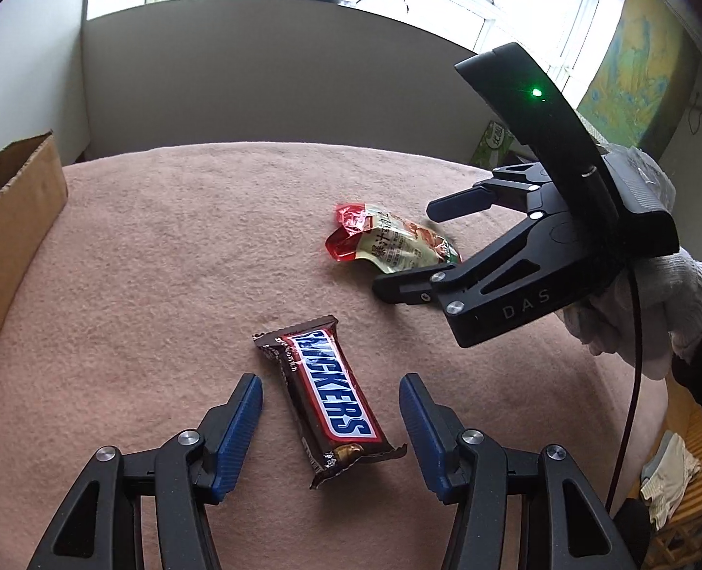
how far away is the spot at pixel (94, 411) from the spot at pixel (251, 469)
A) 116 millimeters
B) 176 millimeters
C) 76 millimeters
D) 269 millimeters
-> C) 76 millimeters
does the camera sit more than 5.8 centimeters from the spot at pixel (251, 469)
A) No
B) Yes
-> B) Yes
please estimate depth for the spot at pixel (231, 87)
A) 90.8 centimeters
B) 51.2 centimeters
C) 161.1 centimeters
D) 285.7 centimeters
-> B) 51.2 centimeters
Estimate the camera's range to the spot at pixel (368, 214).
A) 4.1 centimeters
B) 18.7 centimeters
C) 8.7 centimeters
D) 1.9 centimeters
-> B) 18.7 centimeters
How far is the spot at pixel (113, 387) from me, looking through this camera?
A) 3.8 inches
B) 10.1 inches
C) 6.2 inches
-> A) 3.8 inches
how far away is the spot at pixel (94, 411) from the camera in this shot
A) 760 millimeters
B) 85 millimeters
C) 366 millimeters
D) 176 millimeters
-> B) 85 millimeters
